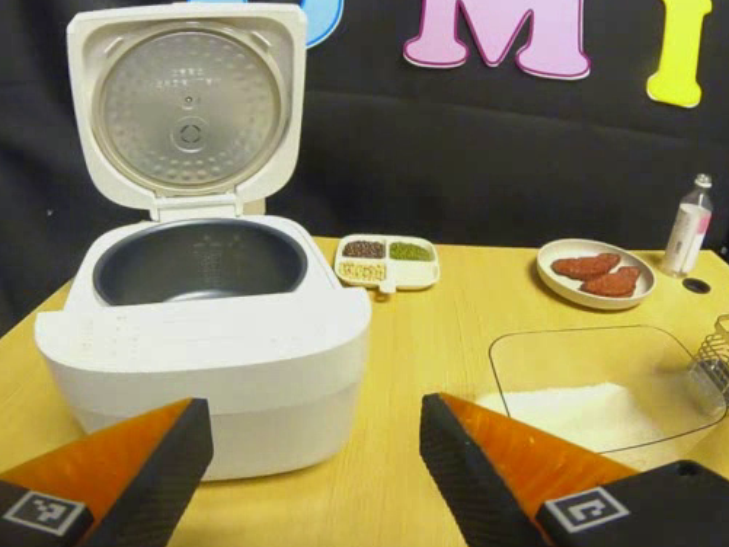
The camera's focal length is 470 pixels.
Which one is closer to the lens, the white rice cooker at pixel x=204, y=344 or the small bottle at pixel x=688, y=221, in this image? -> the white rice cooker
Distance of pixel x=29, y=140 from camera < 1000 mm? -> yes
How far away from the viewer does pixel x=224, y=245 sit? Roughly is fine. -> 490 mm
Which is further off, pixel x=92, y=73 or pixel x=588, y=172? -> pixel x=588, y=172
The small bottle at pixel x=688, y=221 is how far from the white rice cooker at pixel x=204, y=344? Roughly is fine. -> 737 mm
